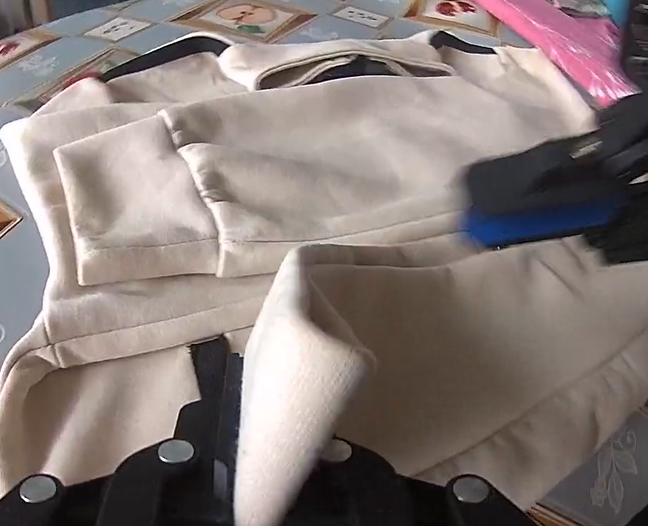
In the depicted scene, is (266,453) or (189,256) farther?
(189,256)

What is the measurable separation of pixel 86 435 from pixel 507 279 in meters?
0.205

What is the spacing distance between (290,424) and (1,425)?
0.132 metres

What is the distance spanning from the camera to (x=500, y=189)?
0.120 m

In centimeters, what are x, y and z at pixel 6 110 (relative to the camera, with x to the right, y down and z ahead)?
(-25.2, -12.7, 27.6)

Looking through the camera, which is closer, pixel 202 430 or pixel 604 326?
pixel 202 430

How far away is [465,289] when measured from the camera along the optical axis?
205mm

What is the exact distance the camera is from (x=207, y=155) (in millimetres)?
224

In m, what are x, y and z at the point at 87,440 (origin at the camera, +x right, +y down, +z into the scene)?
(-0.086, 0.068, 0.139)

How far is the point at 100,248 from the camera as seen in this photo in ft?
0.563

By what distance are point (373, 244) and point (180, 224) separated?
91mm

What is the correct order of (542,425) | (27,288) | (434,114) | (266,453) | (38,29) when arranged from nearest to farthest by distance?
(266,453), (542,425), (27,288), (434,114), (38,29)

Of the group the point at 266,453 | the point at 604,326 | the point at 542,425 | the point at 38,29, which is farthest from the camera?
the point at 38,29

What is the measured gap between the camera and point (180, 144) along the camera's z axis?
0.776ft

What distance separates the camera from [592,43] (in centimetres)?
59.7

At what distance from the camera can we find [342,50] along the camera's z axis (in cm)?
31.0

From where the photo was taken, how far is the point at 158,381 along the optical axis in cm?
16.1

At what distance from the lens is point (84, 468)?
0.130 metres

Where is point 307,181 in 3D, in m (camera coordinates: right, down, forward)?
(-0.009, -0.044, 0.239)

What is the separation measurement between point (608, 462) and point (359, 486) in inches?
7.24

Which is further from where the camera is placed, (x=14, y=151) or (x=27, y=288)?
(x=14, y=151)

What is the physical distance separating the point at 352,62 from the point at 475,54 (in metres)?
0.198

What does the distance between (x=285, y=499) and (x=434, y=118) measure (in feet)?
0.980
